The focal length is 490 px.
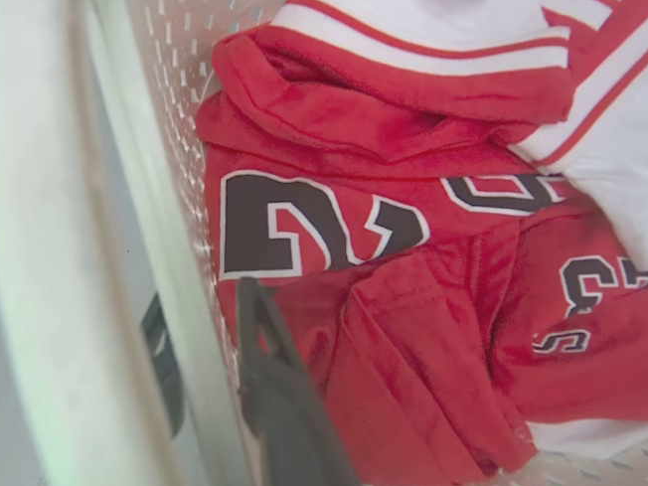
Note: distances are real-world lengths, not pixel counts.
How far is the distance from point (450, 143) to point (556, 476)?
0.451 ft

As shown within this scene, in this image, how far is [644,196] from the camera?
0.219 m

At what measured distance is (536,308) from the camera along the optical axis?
21.4 cm

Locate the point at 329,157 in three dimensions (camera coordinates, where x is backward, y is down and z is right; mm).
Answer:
(-213, -36, 2)

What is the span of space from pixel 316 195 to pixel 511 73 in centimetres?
8.8

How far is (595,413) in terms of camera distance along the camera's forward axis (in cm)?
21.8

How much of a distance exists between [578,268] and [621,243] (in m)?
0.021

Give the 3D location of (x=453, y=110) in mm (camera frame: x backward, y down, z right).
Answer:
(-209, -52, 50)

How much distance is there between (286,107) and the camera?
0.668ft

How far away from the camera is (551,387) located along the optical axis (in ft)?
0.706

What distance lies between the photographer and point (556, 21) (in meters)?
0.215

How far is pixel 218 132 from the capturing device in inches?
8.20

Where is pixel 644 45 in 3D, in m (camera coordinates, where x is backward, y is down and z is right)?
(-0.213, -0.076, 0.121)

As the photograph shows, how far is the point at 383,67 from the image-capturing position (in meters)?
0.206

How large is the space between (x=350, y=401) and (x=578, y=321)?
0.097 metres

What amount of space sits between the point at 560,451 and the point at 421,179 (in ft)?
0.410

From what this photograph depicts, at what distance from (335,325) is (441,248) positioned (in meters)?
0.056

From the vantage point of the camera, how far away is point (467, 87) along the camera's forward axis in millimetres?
208
